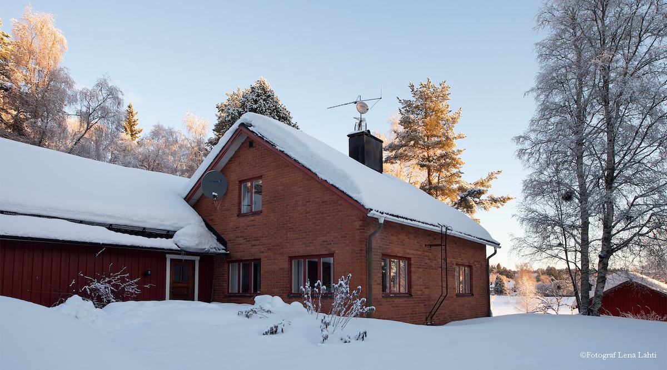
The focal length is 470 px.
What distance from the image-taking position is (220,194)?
13.3 m

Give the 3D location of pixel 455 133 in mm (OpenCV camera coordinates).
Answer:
(7276, -3066, 28250)

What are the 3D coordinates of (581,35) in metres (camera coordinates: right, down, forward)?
(8.02, -4.85, 15.35)

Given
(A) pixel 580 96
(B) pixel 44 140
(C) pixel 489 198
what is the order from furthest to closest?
1. (C) pixel 489 198
2. (B) pixel 44 140
3. (A) pixel 580 96

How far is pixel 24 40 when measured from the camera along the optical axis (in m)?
22.9

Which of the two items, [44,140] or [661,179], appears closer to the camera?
[661,179]

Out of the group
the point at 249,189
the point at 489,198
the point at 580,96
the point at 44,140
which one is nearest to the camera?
the point at 249,189

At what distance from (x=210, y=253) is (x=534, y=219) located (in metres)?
10.5

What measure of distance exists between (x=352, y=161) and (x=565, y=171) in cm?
720

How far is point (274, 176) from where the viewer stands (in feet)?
40.2

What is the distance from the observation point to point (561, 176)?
1563 centimetres

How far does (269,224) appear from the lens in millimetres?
12148

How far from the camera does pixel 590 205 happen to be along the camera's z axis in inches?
548

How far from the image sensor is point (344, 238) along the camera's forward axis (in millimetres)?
10531

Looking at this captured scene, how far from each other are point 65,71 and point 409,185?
17.6 metres

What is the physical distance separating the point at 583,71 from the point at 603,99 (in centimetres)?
108

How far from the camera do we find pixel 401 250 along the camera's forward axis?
11422 mm

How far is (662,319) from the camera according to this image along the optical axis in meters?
22.8

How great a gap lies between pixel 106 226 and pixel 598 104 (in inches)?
577

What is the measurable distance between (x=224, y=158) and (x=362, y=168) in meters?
4.00

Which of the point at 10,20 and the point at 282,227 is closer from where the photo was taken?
the point at 282,227

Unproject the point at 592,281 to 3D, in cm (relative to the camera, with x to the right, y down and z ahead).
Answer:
(906, 338, 1659)

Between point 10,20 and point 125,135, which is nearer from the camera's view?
point 10,20
